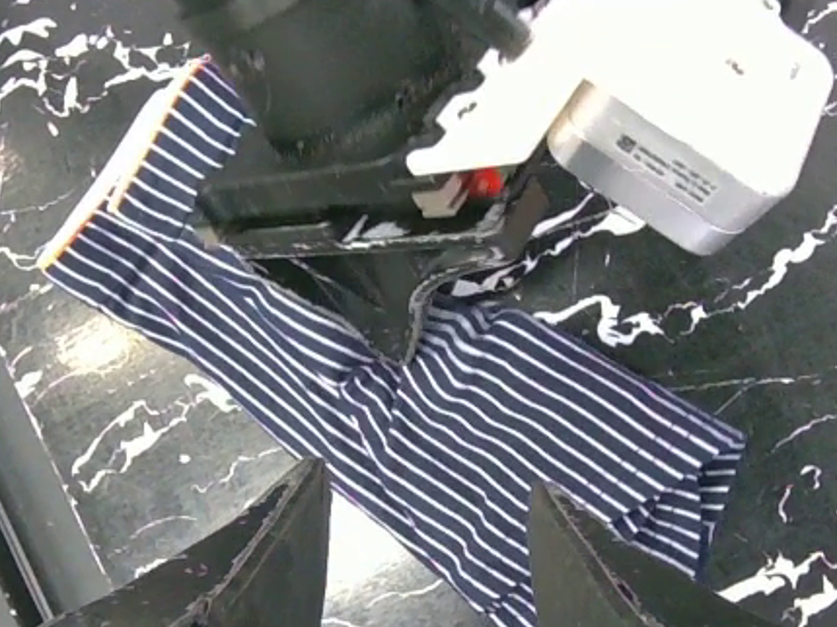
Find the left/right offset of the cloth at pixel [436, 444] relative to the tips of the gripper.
0.2 inches to the right.
